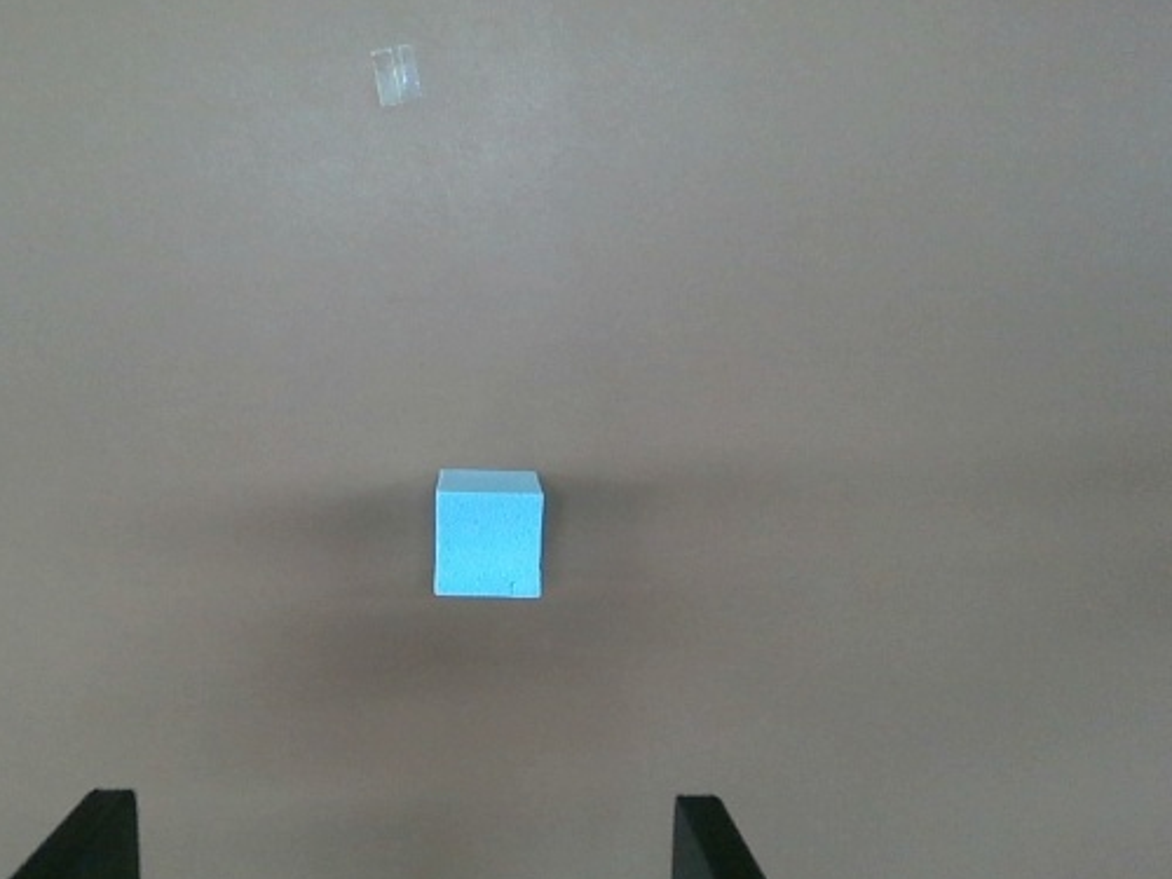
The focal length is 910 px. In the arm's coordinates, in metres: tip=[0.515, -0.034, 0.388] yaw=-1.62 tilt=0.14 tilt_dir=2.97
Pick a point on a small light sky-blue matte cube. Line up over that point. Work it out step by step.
Small light sky-blue matte cube: at (488, 512)
Going straight down, the gripper lands at: (460, 421)
Error right in the image: about 0.016 m
Error up in the image: about -0.041 m
Image right, in the arm's axes = (cos(yaw), sin(yaw)) = (cos(-1.62), sin(-1.62)) = (-0.049, -0.999)
Image up, in the arm's axes = (-sin(yaw), cos(yaw)) = (0.999, -0.049)
Move = error right * image right + error up * image up = 0.016 * (-0.049, -0.999) + (-0.041) * (0.999, -0.049) = (-0.042, -0.014) m
Goal = tip + move = (0.515, -0.034) + (-0.042, -0.014) = (0.473, -0.048) m
Distance to move = sqrt((-0.042)^2 + (-0.014)^2) = 0.044 m
Lined up before the move (within 0.02 m)? 0.044 >= 0.02, so no
